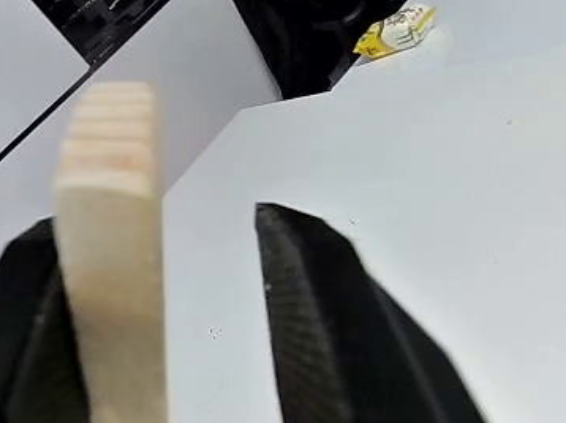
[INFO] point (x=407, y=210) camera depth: 0.46 meters.
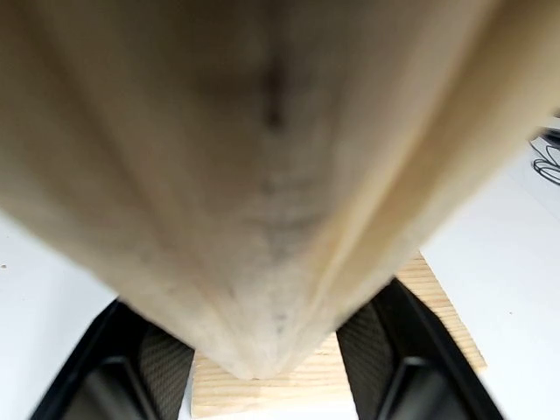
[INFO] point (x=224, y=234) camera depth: 0.05 meters.
